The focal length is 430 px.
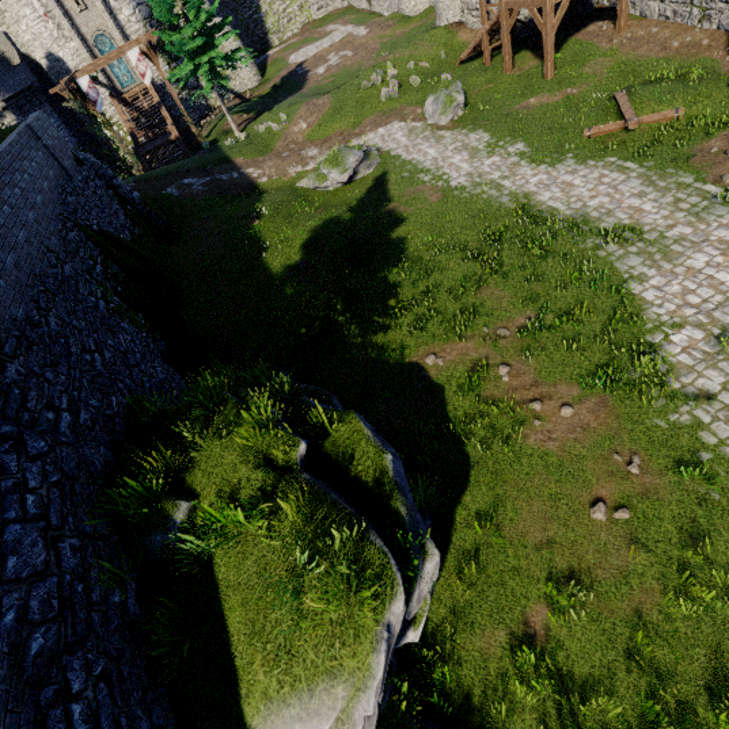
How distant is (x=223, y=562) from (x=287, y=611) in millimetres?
1445

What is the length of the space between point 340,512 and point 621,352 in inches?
316

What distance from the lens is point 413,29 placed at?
35.8 m

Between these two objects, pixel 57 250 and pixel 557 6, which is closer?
pixel 57 250

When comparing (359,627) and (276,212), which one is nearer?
(359,627)

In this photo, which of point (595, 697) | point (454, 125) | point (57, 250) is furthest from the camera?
point (454, 125)

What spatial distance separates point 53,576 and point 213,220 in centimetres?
1815

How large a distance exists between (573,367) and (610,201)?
6.91 meters

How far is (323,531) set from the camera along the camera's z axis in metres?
5.97

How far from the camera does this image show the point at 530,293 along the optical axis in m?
12.7

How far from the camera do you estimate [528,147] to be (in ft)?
59.6

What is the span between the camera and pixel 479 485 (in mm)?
9443

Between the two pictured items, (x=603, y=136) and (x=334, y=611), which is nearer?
(x=334, y=611)

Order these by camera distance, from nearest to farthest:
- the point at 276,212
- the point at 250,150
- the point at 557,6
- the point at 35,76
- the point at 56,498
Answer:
the point at 56,498 → the point at 276,212 → the point at 557,6 → the point at 250,150 → the point at 35,76

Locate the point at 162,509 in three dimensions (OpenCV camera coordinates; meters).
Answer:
(-3.14, 2.25, 6.48)

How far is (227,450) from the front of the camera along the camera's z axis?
7.19m

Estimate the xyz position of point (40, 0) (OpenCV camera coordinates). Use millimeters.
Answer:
(-24216, -27038, 31403)

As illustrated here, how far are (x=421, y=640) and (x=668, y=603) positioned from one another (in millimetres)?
4029

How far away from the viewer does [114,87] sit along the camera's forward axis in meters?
35.9

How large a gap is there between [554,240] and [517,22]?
1911 centimetres

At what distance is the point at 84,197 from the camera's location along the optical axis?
15.9m

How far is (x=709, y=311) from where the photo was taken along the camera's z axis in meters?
10.6

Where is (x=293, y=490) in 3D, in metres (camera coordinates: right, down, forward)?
(-1.09, 1.92, 6.49)
